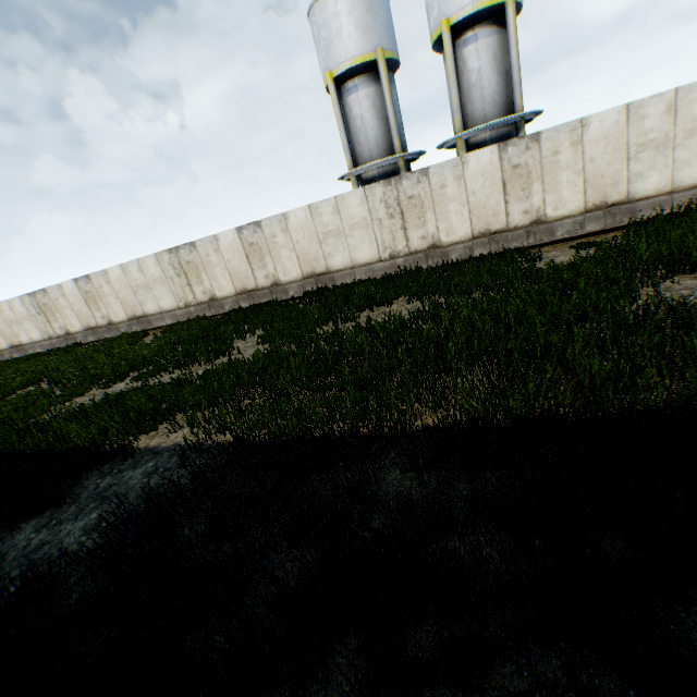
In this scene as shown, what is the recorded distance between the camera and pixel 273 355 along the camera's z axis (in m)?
8.38

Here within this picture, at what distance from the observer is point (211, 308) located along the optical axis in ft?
58.3

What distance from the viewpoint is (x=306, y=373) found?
22.3 feet

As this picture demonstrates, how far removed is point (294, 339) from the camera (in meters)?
9.27

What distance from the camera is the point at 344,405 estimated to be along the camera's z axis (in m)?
5.27

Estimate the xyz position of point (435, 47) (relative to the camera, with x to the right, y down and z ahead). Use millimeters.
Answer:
(4251, -14784, 17109)

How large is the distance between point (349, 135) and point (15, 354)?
84.5 ft

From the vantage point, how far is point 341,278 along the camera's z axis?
15.3 m

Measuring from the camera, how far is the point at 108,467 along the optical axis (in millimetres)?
5902

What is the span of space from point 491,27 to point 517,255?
11.8 metres

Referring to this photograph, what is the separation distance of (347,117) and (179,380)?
16.9 metres

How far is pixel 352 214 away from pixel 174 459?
11.6 metres

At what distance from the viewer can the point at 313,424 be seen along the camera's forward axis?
17.1 feet

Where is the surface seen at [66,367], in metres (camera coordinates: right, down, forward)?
(-10.60, 0.72, 13.12)

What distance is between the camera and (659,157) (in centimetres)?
1105

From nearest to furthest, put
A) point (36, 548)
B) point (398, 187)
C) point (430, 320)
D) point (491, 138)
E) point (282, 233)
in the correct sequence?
point (36, 548)
point (430, 320)
point (398, 187)
point (282, 233)
point (491, 138)

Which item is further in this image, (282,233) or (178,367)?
(282,233)

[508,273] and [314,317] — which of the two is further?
[314,317]

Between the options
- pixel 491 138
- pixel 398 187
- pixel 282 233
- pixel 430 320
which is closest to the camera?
pixel 430 320

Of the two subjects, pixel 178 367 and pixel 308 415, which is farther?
pixel 178 367

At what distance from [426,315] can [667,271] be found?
459 centimetres

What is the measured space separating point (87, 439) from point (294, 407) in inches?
157

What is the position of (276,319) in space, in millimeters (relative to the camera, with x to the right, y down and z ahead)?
(-2439, -972, 11734)
